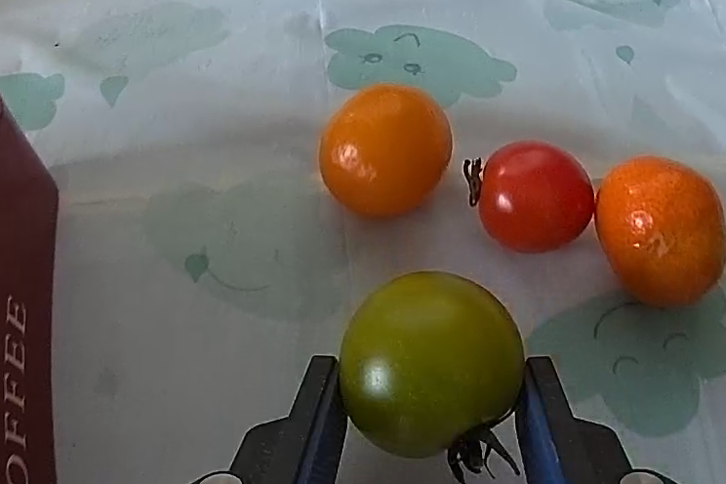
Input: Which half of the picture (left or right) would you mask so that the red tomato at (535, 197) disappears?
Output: right
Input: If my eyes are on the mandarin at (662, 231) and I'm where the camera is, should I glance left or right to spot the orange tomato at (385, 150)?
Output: left
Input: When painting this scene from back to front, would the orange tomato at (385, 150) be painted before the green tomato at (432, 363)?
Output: yes
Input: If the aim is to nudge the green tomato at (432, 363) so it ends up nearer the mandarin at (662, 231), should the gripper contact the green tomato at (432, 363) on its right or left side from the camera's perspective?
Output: left
